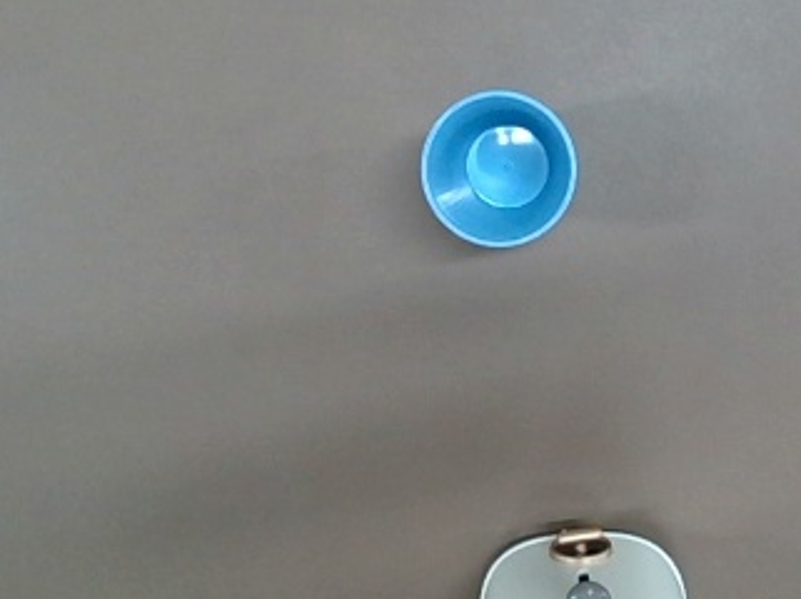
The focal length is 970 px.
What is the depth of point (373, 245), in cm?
62.8
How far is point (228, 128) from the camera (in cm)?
61.9
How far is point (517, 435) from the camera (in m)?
0.642
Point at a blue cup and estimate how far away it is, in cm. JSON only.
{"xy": [500, 155], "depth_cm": 60.0}
